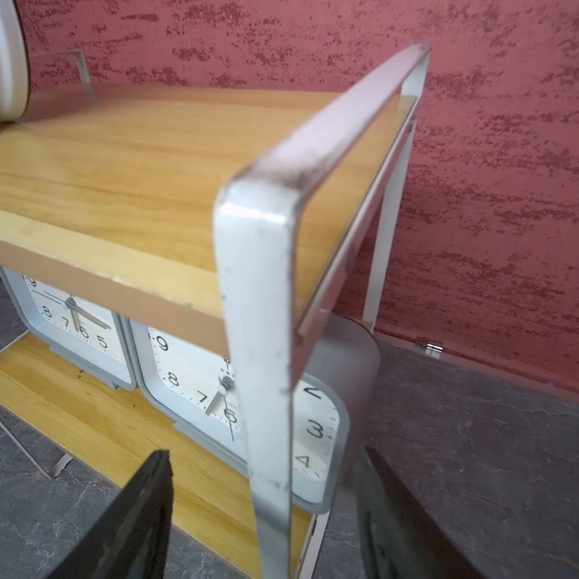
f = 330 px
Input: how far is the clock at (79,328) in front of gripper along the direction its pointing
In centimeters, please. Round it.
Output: 16 cm
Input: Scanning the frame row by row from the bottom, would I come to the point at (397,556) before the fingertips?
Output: yes
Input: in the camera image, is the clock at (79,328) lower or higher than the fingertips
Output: higher
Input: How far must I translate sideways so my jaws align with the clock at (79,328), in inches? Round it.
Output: left by 6 in
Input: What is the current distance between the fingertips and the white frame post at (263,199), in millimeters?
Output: 81 mm
